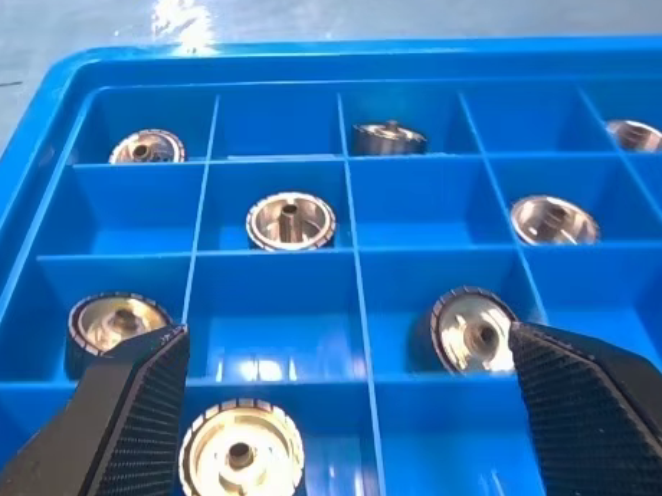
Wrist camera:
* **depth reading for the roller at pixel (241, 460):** 14.4 centimetres
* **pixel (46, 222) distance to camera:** 18.0 centimetres
